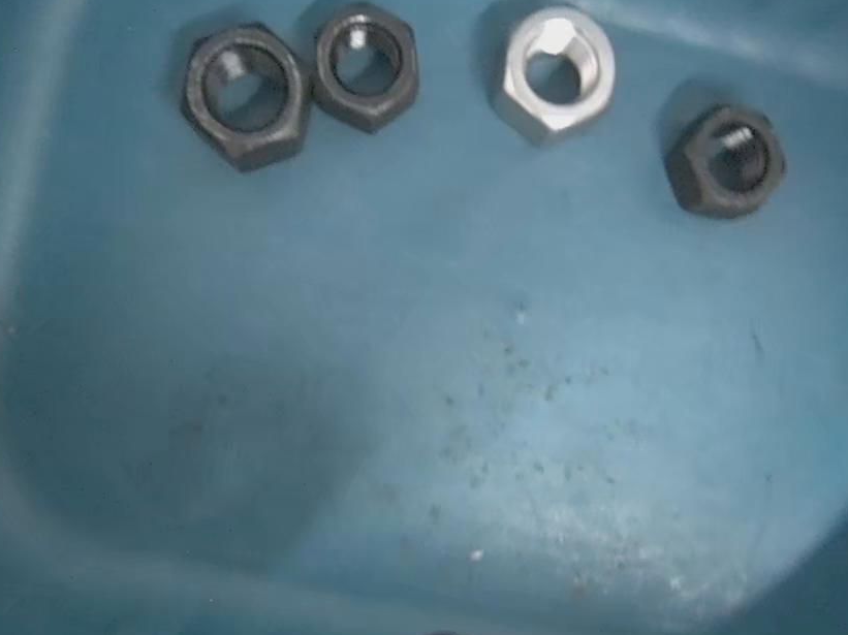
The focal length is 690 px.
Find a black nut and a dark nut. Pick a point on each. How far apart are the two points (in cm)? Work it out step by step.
Black nut: at (726, 159), depth ≈ 15.1 cm
Dark nut: at (251, 125), depth ≈ 14.1 cm
Difference across the image ≈ 10.1 cm
Depth difference = 15.1 - 14.1 = 1.0 cm
Distance = sqrt(difference across the image^2 + depth difference^2) = sqrt(10.1^2 + 1.0^2) = 10.1 cm
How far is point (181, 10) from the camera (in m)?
0.141
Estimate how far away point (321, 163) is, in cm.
14.4
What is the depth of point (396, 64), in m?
0.140
